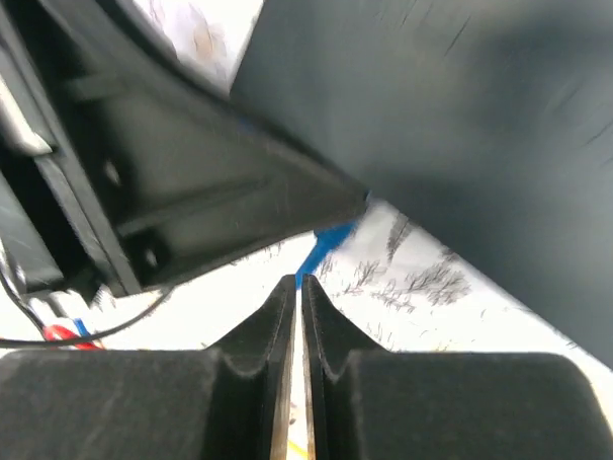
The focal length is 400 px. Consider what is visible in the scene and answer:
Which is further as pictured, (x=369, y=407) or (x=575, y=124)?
(x=575, y=124)

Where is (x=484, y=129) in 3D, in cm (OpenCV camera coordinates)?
(4.8, -2.7, 10.8)

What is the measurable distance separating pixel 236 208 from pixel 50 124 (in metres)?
0.06

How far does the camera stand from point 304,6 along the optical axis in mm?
118

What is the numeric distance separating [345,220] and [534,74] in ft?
0.23

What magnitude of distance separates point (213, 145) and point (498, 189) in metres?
0.08

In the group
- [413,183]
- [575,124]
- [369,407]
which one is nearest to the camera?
[369,407]

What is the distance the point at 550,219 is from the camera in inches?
4.39

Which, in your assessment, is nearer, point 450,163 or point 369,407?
point 369,407

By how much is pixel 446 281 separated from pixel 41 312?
1.069ft

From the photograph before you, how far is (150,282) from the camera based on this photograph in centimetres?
12.7

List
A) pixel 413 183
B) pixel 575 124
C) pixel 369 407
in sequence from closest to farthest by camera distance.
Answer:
pixel 369 407, pixel 575 124, pixel 413 183

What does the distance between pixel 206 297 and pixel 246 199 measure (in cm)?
11.1

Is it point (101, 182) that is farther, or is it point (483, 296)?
point (483, 296)

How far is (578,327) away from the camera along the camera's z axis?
0.453 ft

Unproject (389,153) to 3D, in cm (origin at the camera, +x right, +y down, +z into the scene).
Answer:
(2.6, -2.4, 12.3)

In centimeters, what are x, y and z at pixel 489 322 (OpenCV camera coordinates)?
(7.1, 3.6, 15.4)

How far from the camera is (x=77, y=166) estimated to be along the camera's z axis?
0.10m

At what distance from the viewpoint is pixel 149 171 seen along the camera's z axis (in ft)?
0.39

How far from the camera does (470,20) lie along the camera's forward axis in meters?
0.10

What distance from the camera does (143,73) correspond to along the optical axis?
3.86 inches

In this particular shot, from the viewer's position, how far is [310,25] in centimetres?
11.9

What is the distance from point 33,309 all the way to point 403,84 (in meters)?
0.35
